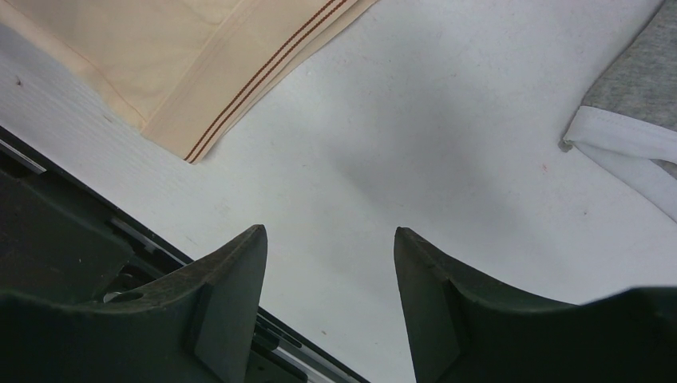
whats the distance to the grey garment at x=633, y=91 from the gripper fingers
(Unit: centimetres) 16.7
